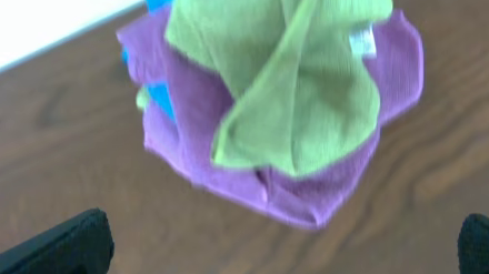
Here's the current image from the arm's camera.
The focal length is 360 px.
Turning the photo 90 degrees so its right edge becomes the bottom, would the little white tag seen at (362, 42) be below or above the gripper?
Below
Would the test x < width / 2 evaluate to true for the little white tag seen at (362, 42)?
No
